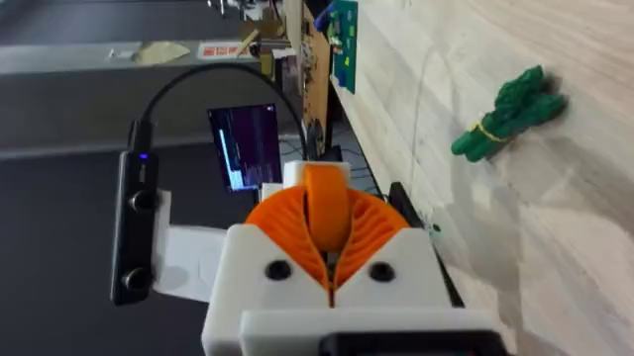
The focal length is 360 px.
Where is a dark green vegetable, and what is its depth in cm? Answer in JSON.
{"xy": [510, 112], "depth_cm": 23.6}
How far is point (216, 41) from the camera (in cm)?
384.4
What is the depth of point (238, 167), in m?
2.31
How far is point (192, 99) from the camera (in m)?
3.55
